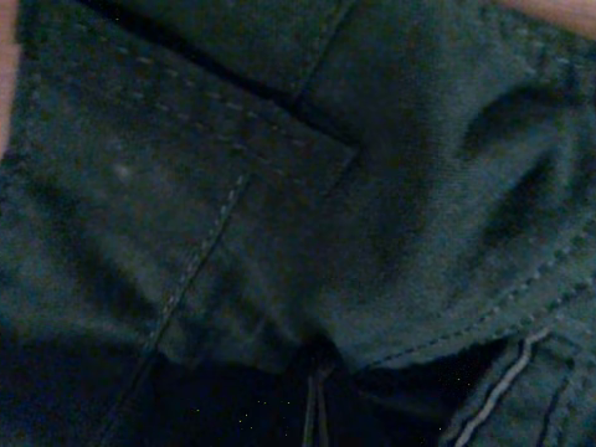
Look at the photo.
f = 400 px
* **the navy garment seen at x=342, y=235 distance (gripper tips) (centimetres):** 3.2
